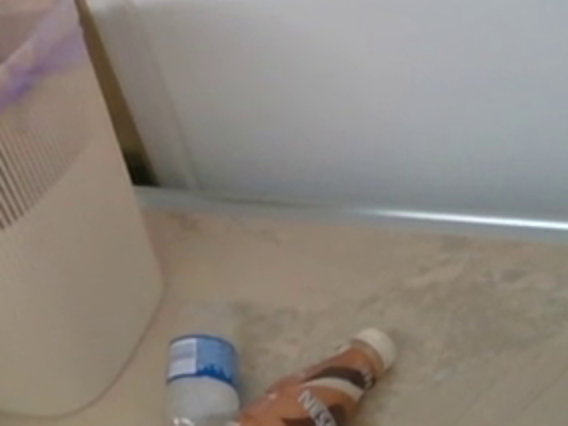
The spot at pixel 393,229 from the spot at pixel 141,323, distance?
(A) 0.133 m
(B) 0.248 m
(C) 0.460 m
(B) 0.248 m
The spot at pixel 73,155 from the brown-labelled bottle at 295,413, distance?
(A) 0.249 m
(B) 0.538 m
(A) 0.249 m
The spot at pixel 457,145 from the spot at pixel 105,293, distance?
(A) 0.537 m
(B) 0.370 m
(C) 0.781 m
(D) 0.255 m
(B) 0.370 m
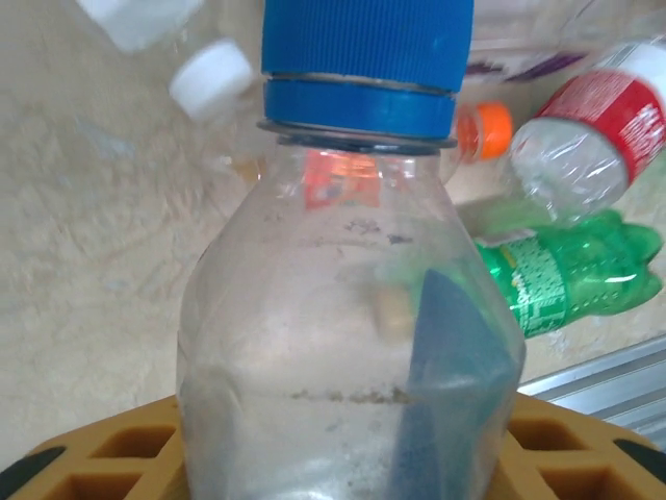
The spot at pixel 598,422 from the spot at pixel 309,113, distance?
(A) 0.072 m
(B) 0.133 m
(A) 0.072 m
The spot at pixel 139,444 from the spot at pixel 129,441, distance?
0.002 m.
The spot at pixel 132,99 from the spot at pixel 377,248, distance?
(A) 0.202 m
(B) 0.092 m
(A) 0.202 m
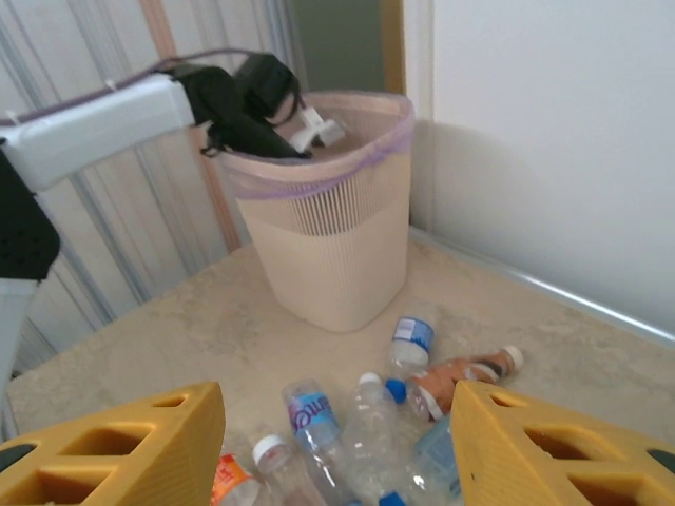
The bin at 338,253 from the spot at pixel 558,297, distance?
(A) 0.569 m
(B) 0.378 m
(B) 0.378 m
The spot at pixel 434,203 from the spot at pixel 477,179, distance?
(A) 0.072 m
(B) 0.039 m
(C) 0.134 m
(C) 0.134 m
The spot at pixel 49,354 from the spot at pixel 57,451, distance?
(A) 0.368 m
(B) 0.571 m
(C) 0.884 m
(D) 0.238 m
(C) 0.884 m
